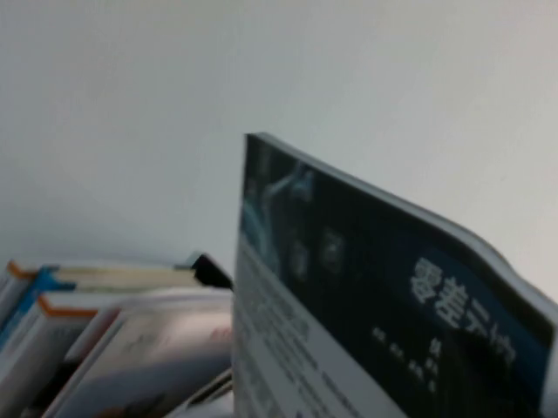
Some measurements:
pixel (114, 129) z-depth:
49.0 centimetres
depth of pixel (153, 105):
49.1 centimetres
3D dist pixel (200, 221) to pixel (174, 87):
13.9 centimetres
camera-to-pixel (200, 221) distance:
54.8 centimetres
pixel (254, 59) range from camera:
50.0 centimetres
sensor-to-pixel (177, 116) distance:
50.0 centimetres
